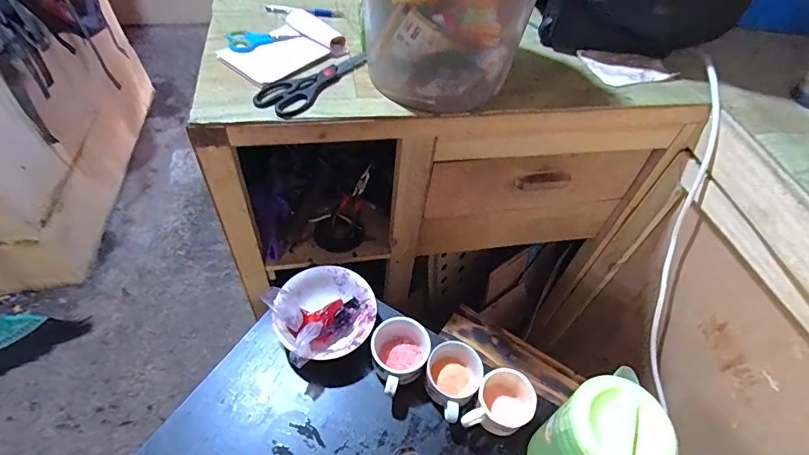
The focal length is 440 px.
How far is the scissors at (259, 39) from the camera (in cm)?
69.8
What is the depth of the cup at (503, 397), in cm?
61.9
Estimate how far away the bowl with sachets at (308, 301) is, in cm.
68.4
